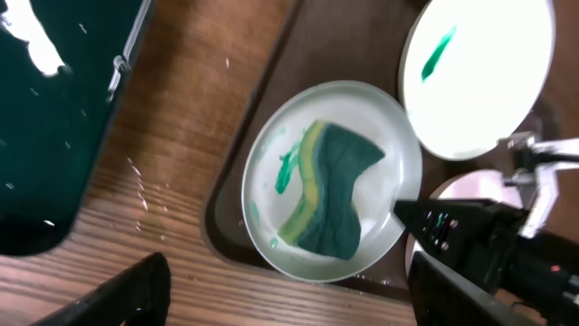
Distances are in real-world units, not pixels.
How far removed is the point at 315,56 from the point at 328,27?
0.092 ft

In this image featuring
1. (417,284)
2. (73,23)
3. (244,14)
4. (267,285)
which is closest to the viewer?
(417,284)

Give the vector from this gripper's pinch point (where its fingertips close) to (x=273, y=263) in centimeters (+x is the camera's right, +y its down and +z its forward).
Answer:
(-1.4, 5.5, 16.7)

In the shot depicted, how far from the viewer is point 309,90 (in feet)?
0.82

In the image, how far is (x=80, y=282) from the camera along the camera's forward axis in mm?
222

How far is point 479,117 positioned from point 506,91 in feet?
0.13

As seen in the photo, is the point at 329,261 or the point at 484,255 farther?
the point at 329,261

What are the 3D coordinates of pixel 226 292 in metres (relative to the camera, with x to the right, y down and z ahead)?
(-0.058, 0.117, 0.267)

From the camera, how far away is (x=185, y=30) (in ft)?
0.71

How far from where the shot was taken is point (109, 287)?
0.07 m

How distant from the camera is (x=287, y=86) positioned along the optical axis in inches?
9.92

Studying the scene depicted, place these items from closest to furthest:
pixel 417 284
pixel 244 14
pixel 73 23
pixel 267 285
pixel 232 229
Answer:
1. pixel 417 284
2. pixel 73 23
3. pixel 244 14
4. pixel 232 229
5. pixel 267 285

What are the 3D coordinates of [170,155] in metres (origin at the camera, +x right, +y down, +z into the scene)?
(-0.093, -0.007, 0.229)

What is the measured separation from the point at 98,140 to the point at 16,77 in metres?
0.06

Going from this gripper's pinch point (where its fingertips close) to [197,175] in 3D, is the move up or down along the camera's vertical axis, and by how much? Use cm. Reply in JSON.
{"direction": "up", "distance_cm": 2.5}

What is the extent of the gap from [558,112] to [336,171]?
1.160ft

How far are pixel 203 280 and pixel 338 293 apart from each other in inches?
5.72

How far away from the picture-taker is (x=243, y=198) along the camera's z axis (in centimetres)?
25.0

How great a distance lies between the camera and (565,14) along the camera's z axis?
36.6cm

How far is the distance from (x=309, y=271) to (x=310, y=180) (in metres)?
0.09

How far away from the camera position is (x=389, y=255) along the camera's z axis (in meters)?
0.33

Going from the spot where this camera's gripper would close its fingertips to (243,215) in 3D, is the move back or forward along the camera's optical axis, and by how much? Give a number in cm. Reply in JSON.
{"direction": "forward", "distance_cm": 15.4}

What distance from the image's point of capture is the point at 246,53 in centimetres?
23.6

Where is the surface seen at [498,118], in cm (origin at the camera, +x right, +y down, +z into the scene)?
(23.5, -5.1, 32.7)

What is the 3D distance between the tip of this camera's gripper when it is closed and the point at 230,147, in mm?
164

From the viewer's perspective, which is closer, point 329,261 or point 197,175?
point 197,175
